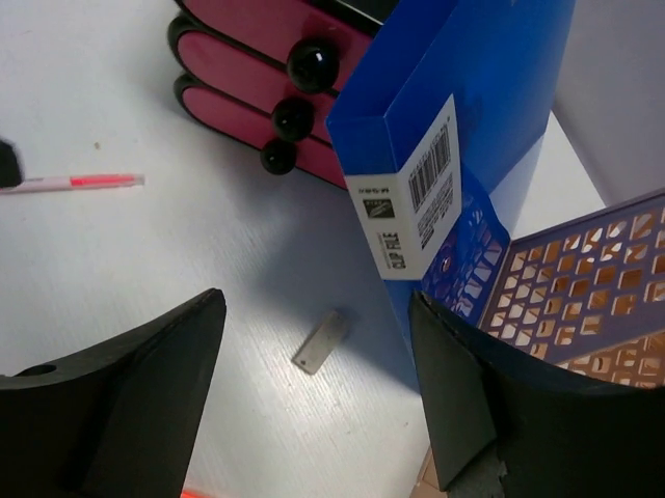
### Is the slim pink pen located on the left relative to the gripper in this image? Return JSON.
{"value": true}

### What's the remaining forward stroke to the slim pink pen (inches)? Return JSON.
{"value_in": 6.6}

